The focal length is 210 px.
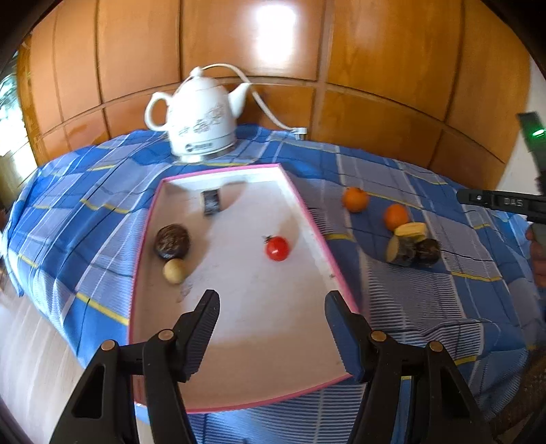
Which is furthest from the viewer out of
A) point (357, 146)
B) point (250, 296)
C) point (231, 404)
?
point (357, 146)

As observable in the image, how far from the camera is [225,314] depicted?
18.0 cm

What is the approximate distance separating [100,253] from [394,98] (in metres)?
0.700

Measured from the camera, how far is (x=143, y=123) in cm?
54.6

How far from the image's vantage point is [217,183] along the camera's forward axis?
0.318 meters

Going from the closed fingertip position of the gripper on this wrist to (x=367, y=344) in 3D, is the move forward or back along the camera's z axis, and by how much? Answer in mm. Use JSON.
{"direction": "back", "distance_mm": 62}

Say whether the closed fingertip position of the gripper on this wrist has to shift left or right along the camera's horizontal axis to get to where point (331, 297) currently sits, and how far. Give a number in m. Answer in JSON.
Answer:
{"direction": "right", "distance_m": 0.032}

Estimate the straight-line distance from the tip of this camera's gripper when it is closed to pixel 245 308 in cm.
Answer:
6.7

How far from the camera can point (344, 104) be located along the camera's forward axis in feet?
1.444

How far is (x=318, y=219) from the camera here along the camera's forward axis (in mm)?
260

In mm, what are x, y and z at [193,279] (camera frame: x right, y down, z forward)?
(-80, 43, 203)

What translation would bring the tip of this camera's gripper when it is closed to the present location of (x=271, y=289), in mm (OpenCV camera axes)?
(1, 16, 70)

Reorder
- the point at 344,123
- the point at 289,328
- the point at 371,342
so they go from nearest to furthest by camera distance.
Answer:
the point at 371,342
the point at 289,328
the point at 344,123

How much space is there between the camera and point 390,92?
37.8 cm

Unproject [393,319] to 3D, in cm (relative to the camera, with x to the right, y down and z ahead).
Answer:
(11.5, 7.6, 16.1)

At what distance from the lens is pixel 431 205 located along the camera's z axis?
34.9cm

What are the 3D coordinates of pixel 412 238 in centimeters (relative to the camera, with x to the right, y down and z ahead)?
(18.4, 0.0, 22.6)

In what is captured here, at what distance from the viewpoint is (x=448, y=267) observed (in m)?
0.235

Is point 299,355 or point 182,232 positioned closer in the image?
point 299,355

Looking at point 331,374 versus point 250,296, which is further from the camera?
point 250,296

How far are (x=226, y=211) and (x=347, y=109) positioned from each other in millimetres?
433

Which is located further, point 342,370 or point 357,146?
point 357,146

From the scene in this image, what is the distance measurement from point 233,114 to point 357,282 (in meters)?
0.391

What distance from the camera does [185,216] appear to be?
27.0 cm

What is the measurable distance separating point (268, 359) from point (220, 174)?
0.870ft

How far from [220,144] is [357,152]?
13.41 inches

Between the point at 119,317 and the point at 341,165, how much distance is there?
1.517 feet
